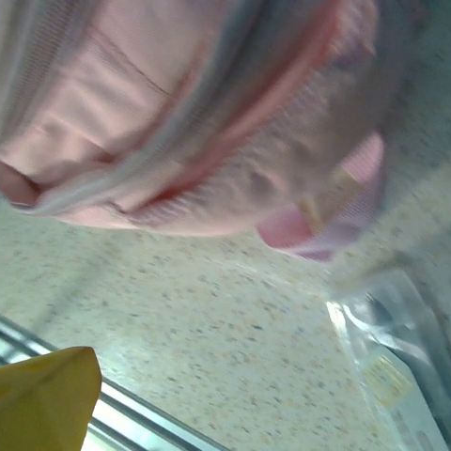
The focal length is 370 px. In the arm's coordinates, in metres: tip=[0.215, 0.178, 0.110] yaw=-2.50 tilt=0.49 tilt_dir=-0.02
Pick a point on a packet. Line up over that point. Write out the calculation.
Packet: pixel (408, 367)
Going straight down, the gripper lands at: (360, 266)
Error right in the picture ≈ 0.025 m
Error up in the picture ≈ -0.041 m
Picture right, in the arm's axes = (cos(yaw), sin(yaw)) = (cos(-2.50), sin(-2.50)) = (-0.801, -0.598)
Picture up, in the arm's axes = (-sin(yaw), cos(yaw)) = (0.598, -0.801)
Move = error right · picture right + error up · picture up = 0.025 · (-0.801, -0.598) + (-0.041) · (0.598, -0.801) = (-0.045, 0.018) m
New position = tip + move = (0.215, 0.178) + (-0.045, 0.018) = (0.170, 0.196) m
Length of the move = √((-0.045)² + 0.018²) = 0.048 m
Lined up before moving (within 0.02 m)? 0.048 ≥ 0.02, so no
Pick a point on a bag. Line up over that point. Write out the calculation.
Bag: pixel (181, 122)
Going straight down, the gripper lands at: (360, 266)
Error right in the picture ≈ -0.043 m
Error up in the picture ≈ 0.065 m
Picture right, in the arm's axes = (cos(yaw), sin(yaw)) = (cos(-2.50), sin(-2.50)) = (-0.801, -0.598)
Picture up, in the arm's axes = (-sin(yaw), cos(yaw)) = (0.598, -0.801)
Move = error right · picture right + error up · picture up = -0.043 · (-0.801, -0.598) + 0.065 · (0.598, -0.801) = (0.073, -0.026) m
New position = tip + move = (0.215, 0.178) + (0.073, -0.026) = (0.288, 0.152) m
Length of the move = √(0.073² + (-0.026)²) = 0.077 m
Lined up before moving (within 0.02 m)? 0.077 ≥ 0.02, so no
